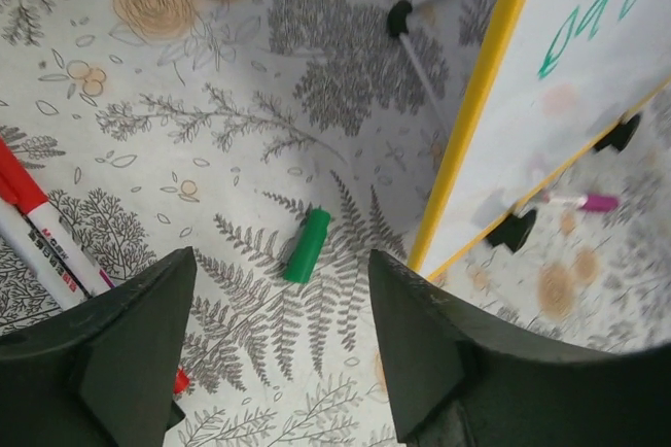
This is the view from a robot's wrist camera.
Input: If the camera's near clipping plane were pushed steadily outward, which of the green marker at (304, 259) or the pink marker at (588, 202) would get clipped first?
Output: The green marker
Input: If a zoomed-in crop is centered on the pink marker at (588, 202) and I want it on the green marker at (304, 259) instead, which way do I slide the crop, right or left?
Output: Left
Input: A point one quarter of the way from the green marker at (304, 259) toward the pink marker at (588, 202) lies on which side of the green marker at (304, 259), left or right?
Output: Right
